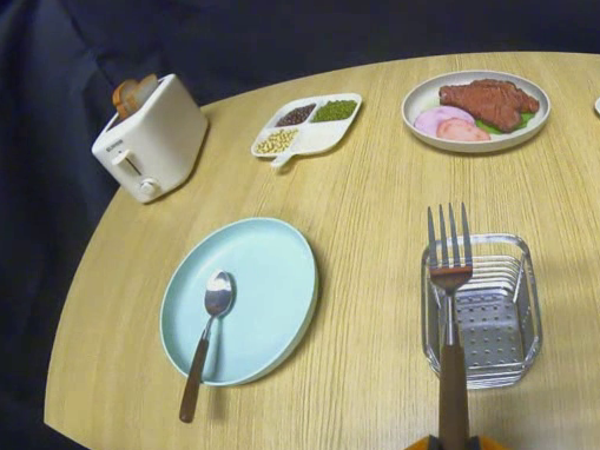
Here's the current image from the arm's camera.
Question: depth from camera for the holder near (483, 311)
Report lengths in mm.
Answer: 286 millimetres.

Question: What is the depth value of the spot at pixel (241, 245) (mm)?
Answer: 475 millimetres.

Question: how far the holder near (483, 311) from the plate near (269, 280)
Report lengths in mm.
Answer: 230 millimetres.

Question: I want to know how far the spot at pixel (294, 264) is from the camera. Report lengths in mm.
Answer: 415 millimetres.

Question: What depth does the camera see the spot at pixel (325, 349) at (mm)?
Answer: 344 millimetres.

